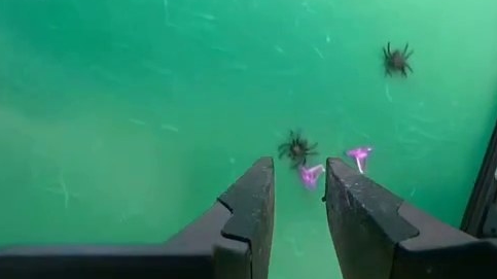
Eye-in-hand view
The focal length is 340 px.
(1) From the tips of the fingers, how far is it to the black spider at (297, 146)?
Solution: Around 17.5 centimeters, I'd say.
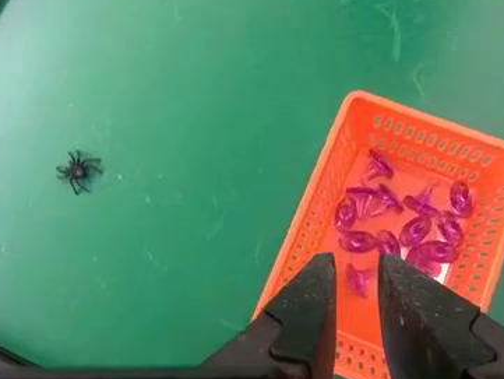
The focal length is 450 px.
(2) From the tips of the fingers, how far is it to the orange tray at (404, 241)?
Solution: Around 19.4 centimeters, I'd say.
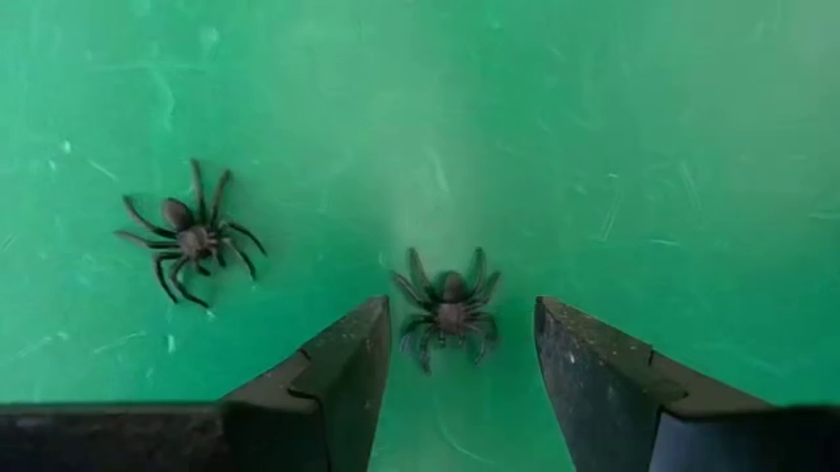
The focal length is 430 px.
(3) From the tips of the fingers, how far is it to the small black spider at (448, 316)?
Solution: Around 0.4 centimeters, I'd say.
